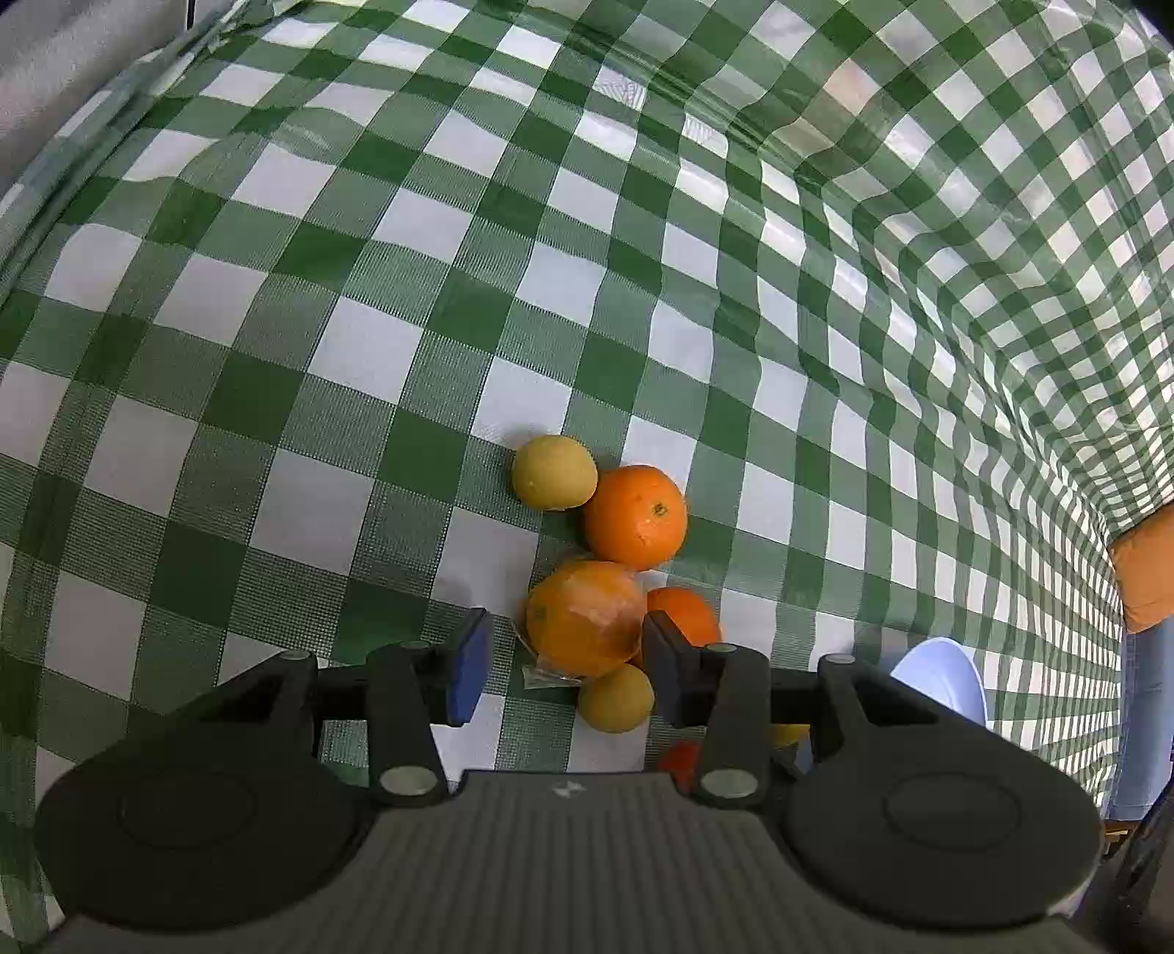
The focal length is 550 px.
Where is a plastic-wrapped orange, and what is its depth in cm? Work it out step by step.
Location: (585, 614)
Edges: (580, 676), (589, 560)
Apparent size = sqrt((589 - 580)^2 + (676 - 560)^2) = 116 px
Physical size: about 3.7 cm
Depth = focal length * physical size / apparent size = 550 * 3.7 / 116 = 17.5 cm
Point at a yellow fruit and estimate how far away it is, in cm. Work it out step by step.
Location: (556, 475)
Edges: (511, 472), (596, 472)
Apparent size = 596 - 511 = 85 px
Physical size: about 2.9 cm
Depth = focal length * physical size / apparent size = 550 * 2.9 / 85 = 18.8 cm
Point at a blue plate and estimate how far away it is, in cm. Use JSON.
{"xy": [935, 667], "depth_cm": 26.8}
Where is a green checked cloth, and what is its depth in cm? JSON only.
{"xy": [845, 266], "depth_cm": 31.3}
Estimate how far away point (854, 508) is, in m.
0.271
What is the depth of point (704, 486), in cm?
23.0
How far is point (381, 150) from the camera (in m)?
0.187
